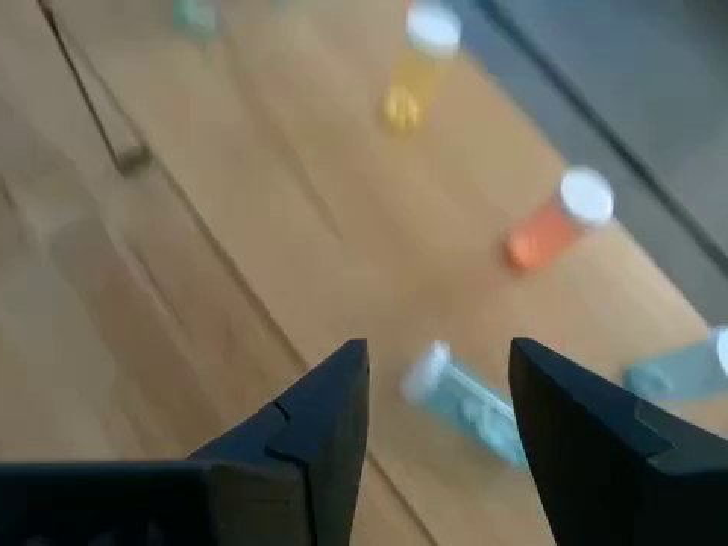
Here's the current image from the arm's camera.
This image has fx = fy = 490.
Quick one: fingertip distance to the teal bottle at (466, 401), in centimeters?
11.8
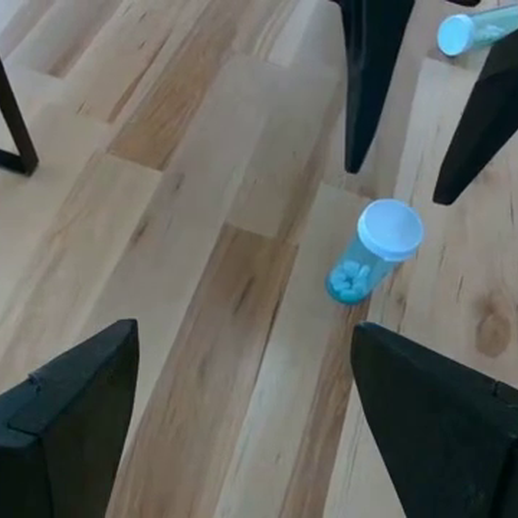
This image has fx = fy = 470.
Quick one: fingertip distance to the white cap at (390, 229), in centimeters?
10.8
